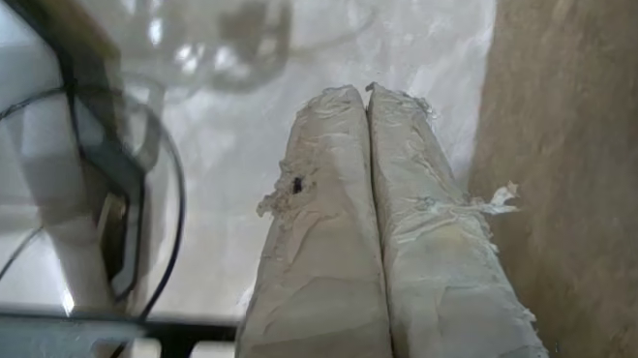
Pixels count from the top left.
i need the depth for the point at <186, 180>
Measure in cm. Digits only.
79.2
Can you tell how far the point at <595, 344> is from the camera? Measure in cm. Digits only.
59.7
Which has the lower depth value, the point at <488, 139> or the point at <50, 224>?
point at <50, 224>
